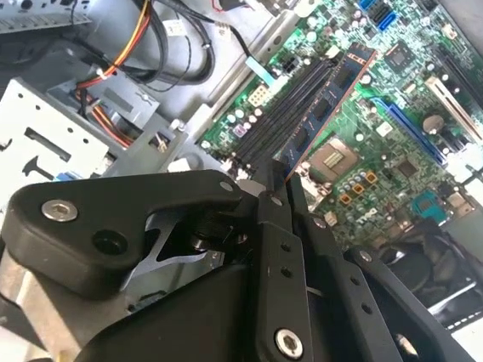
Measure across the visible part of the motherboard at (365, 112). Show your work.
Physical size ≈ 25.0 cm
Opposite edges: (285, 43), (470, 203)
Apparent size = √((470 - 285)² + (203 - 43)²) = 245 px
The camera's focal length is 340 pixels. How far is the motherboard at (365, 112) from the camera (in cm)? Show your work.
Depth = focal length × physical size / apparent size = 340 × 25.0 / 245 = 34.7 cm
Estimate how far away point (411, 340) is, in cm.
9.0
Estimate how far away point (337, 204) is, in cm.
38.6
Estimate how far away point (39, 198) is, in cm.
6.9
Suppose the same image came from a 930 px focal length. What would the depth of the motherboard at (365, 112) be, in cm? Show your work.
Depth = focal length × physical size / apparent size = 930 × 25.0 / 245 = 94.9 cm
